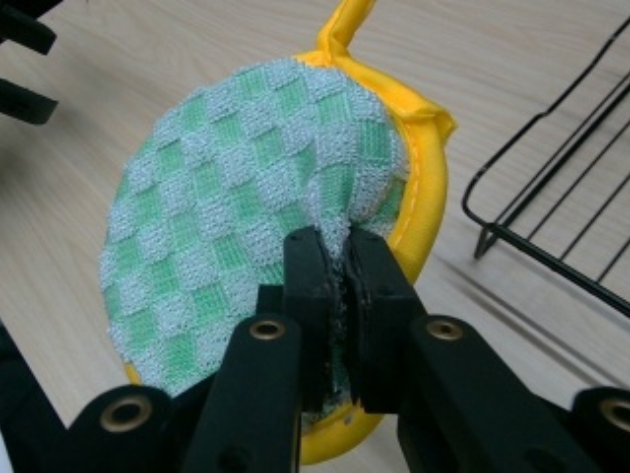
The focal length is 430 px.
Which is the more faraway one, pixel (623, 339) or the green-and-white checked cloth located at (251, 227)?
(1) the green-and-white checked cloth located at (251, 227)
(2) pixel (623, 339)
(2) pixel (623, 339)
I'm trying to figure out if pixel (528, 75) or pixel (501, 188) is closer to the camera. Which?
(1) pixel (528, 75)
(2) pixel (501, 188)
(2) pixel (501, 188)
Estimate how far from the lens pixel (353, 424) is.
(1) 18.6 centimeters
(2) 9.6 centimeters
(2) 9.6 centimeters
In this photo, does pixel (191, 365) lie less than 24 centimeters from the point the shot was taken from?
(1) No
(2) Yes
(2) Yes
What's the front-to-back distance from pixel (256, 349) to pixel (166, 241), relative to the camera?
(1) 14.8 centimeters
(2) 7.1 centimeters
(2) 7.1 centimeters
Say how far pixel (256, 349) is from the green-and-white checked cloth located at (251, 227).
(1) 5.8 centimeters
(2) 11.1 centimeters
(1) 5.8 centimeters
